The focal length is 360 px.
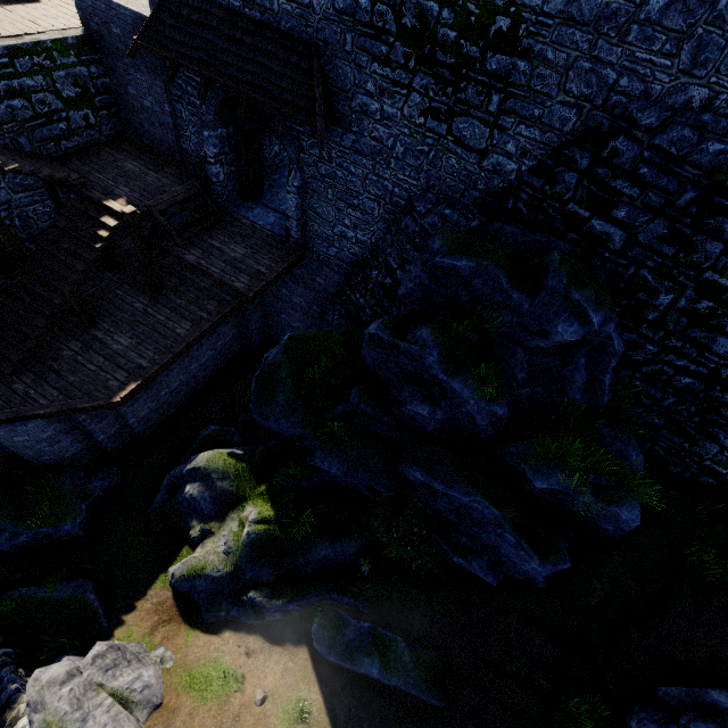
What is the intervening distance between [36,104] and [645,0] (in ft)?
48.7

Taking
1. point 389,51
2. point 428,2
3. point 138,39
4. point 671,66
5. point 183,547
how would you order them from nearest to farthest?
point 671,66
point 428,2
point 389,51
point 138,39
point 183,547

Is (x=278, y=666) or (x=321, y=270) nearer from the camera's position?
(x=278, y=666)

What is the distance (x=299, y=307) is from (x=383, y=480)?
8.13 metres

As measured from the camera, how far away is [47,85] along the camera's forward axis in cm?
1056

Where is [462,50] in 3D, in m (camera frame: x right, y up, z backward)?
(1.94, 6.18, -7.18)

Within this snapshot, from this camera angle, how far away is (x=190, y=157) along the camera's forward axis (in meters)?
12.6

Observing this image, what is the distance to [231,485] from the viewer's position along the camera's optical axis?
10.9 metres

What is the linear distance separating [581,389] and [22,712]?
14.4 meters

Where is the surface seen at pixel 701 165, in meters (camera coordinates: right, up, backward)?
(5.89, 3.47, -6.36)

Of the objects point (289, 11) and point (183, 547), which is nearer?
point (289, 11)

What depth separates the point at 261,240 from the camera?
41.1 feet

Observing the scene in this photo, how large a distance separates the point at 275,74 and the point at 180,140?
17.9ft

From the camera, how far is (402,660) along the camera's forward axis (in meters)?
9.39

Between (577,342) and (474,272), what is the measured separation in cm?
260

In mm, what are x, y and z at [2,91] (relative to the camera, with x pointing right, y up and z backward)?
(-9736, 7344, -9812)

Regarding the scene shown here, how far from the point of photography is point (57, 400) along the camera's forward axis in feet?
34.1

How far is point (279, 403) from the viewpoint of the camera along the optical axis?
1080 centimetres

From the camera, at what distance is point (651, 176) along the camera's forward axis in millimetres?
6777

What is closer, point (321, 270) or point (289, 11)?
point (289, 11)

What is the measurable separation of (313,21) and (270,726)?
16.4 m

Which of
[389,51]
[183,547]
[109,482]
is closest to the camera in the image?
[389,51]

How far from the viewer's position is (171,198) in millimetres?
11570
